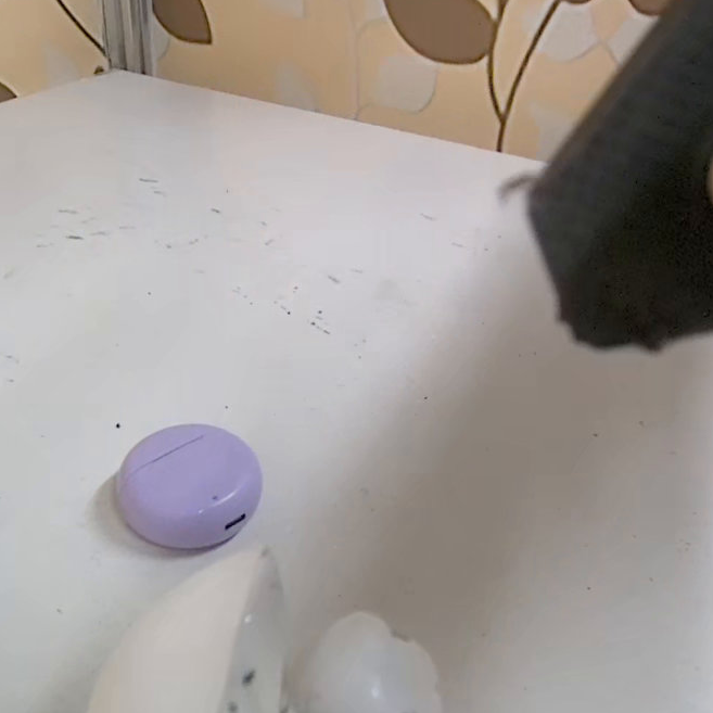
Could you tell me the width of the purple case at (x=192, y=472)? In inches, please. approximately 1.9 inches
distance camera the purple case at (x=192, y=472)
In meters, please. approximately 0.251 meters
